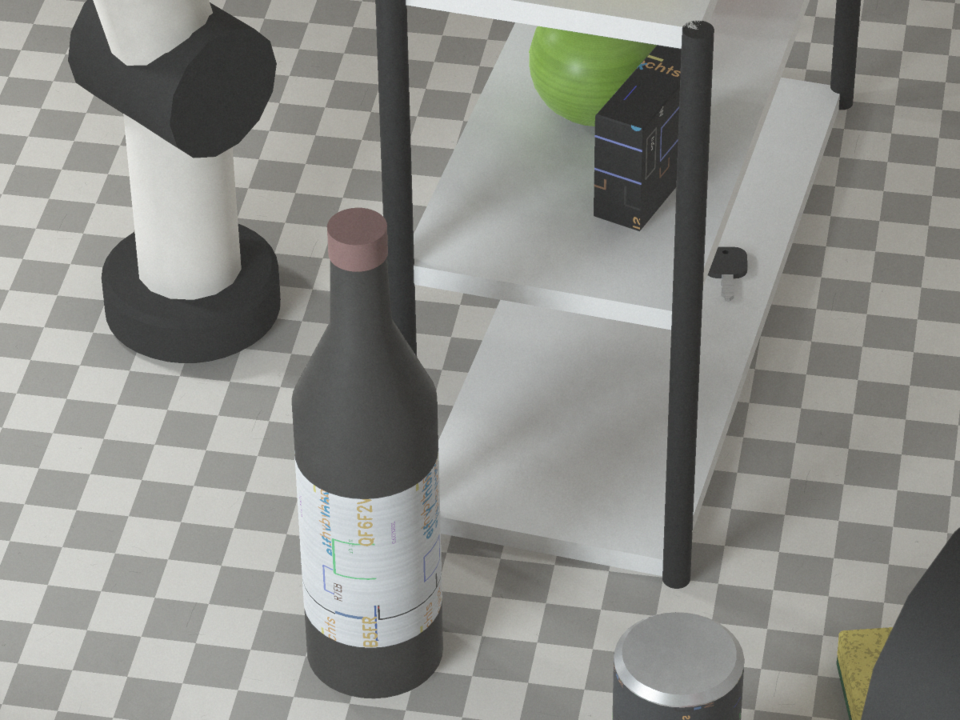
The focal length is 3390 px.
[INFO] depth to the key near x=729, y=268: 2.1 meters
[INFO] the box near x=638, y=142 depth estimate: 1.8 meters
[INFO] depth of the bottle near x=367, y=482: 1.8 meters
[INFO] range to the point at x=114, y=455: 2.0 meters
